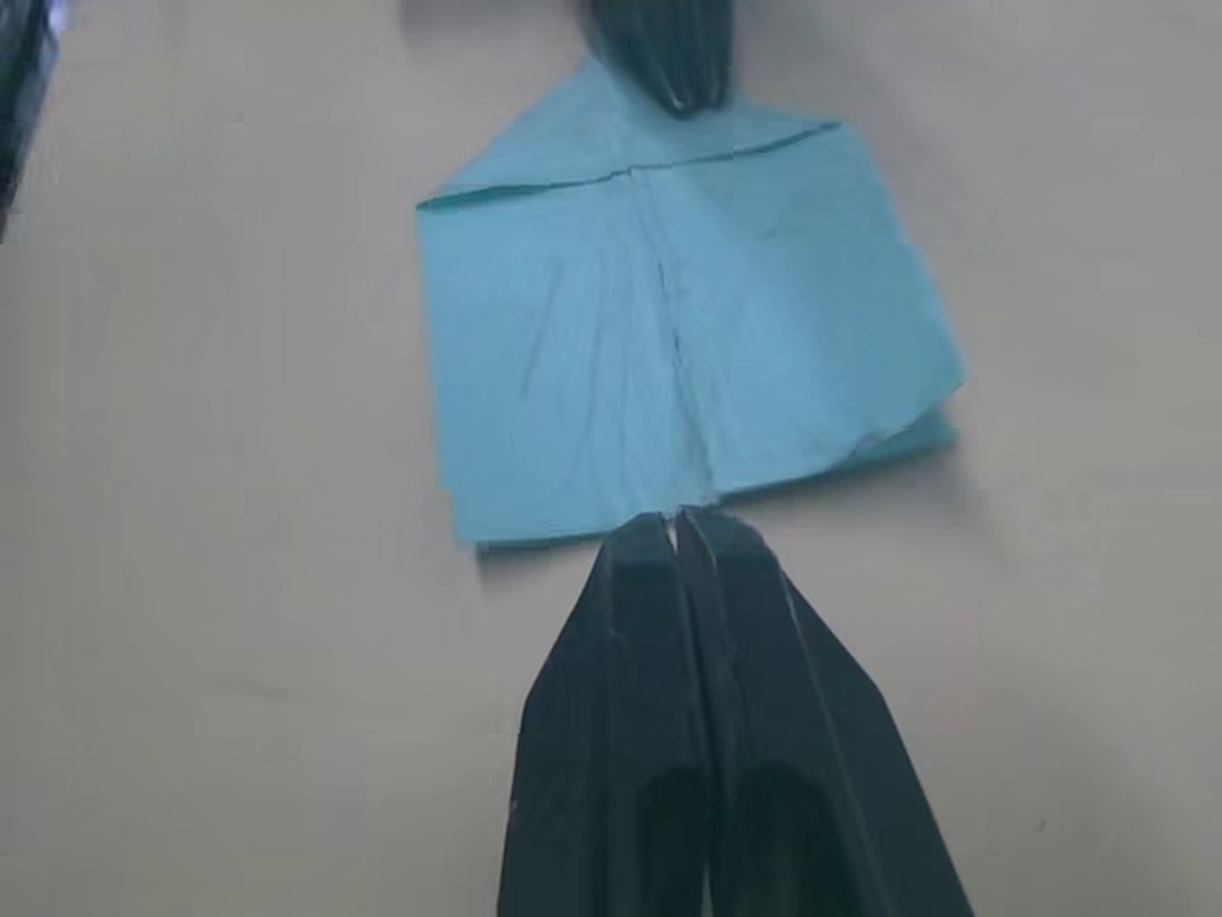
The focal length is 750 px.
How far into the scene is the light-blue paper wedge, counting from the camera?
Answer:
around 12.5 cm
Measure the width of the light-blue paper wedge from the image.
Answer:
around 8.4 cm
